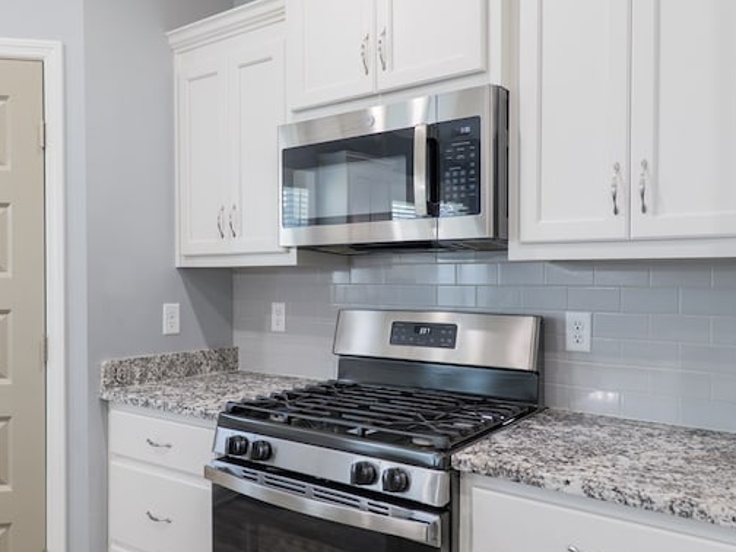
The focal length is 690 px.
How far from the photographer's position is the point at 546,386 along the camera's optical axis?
2070 millimetres

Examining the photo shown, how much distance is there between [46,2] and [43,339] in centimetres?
118

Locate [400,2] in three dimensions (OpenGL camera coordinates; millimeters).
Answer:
(93, 774, -1955)

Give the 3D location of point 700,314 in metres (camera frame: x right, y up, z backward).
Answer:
(0.87, -0.10, -1.81)

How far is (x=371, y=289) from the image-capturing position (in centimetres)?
248

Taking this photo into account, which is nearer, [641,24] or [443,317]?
[641,24]

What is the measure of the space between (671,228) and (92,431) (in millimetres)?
1996

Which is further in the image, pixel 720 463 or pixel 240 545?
pixel 240 545

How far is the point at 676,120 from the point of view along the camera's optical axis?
5.09 ft

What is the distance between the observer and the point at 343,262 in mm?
2520

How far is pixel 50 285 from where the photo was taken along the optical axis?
94.3 inches

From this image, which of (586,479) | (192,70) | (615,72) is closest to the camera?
(586,479)

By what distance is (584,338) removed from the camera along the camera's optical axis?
1994mm

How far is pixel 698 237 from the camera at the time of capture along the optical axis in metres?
1.53

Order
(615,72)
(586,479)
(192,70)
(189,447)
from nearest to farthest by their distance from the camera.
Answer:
(586,479), (615,72), (189,447), (192,70)

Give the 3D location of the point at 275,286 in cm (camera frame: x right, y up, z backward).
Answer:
(-38, -4, -277)

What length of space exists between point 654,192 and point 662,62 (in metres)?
0.29

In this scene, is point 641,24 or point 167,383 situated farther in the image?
point 167,383

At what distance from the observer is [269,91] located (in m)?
2.34

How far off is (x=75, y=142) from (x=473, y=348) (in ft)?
5.11

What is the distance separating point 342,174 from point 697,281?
1.04m

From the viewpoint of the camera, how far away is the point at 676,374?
185 centimetres

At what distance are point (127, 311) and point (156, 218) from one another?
14.7 inches
